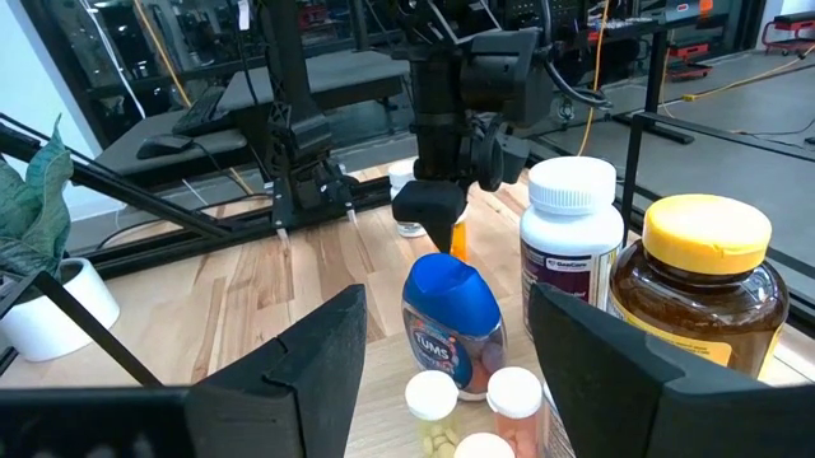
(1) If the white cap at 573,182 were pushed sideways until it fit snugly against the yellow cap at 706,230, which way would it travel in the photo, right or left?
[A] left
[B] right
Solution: [B] right
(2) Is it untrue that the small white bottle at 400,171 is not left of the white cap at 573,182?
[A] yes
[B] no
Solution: [A] yes
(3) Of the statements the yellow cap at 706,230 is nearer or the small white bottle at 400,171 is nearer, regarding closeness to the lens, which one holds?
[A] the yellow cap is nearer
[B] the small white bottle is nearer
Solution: [A] the yellow cap is nearer
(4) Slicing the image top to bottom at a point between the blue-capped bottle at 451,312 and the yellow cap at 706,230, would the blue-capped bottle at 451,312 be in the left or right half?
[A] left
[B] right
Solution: [A] left
